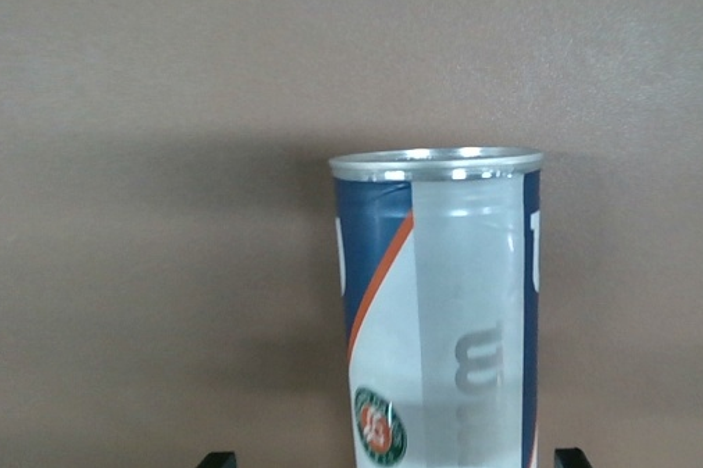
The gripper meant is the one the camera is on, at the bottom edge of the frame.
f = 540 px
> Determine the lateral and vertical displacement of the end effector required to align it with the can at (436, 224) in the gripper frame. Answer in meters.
0.012 m right, then 0.072 m up
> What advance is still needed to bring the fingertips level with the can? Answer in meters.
0.008 m
